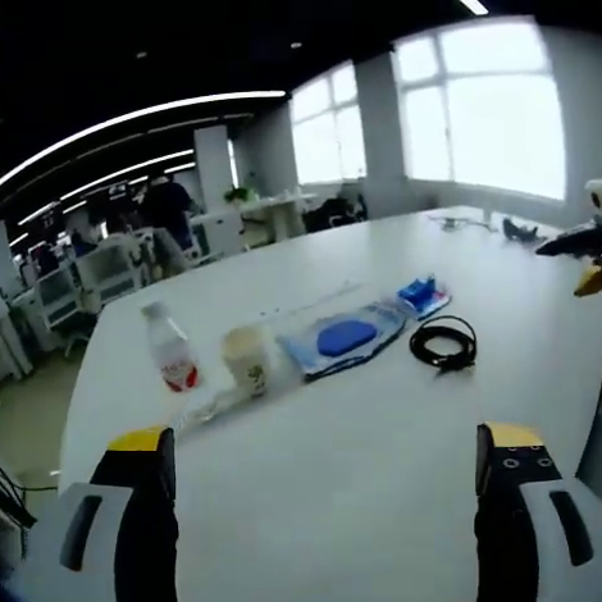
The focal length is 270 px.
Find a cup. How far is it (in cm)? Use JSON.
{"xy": [244, 346], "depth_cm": 34.3}
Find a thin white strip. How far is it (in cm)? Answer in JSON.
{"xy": [183, 103], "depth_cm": 266.1}
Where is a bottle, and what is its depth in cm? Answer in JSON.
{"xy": [169, 346], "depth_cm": 27.3}
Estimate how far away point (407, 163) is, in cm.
250.2
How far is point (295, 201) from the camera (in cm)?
321.4
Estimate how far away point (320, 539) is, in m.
0.185
